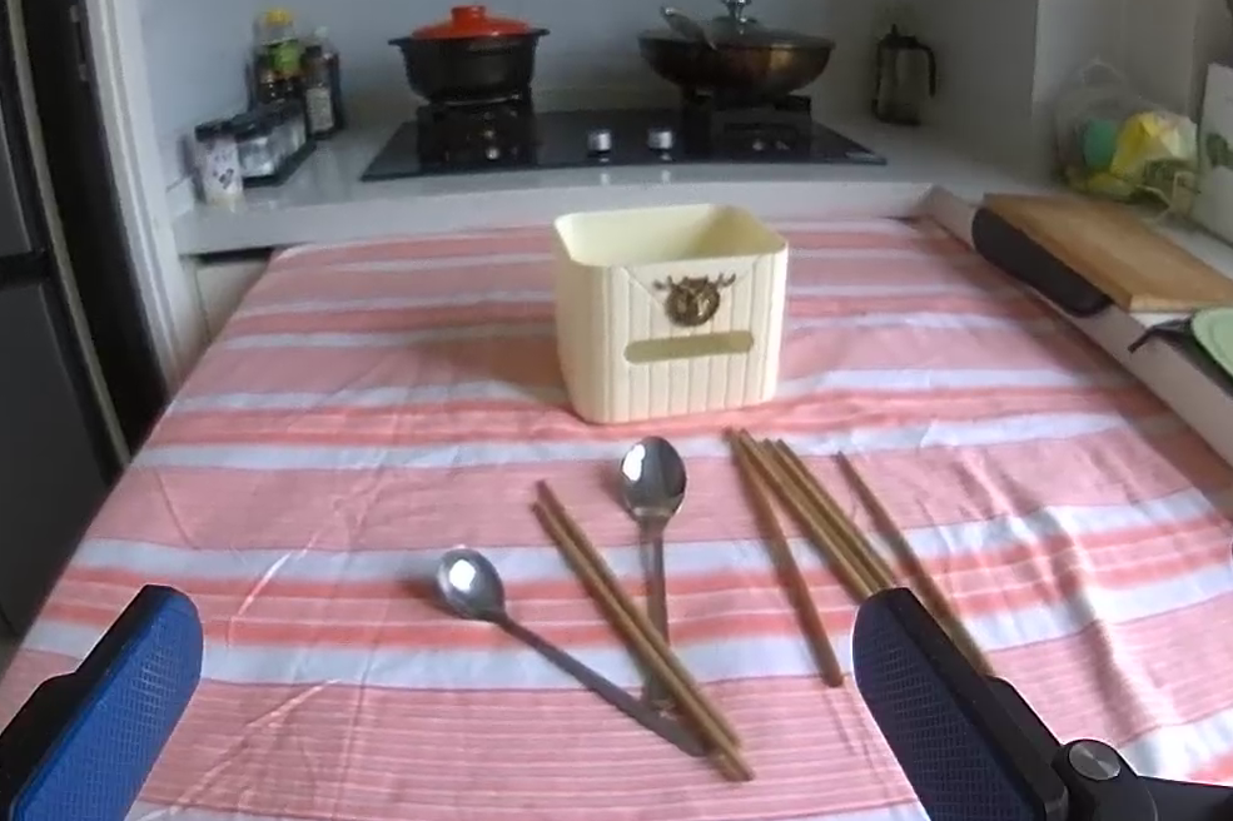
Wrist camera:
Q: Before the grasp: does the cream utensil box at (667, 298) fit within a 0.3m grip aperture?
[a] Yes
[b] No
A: [a]
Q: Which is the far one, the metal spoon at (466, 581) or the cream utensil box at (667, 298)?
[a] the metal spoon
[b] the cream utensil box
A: [b]
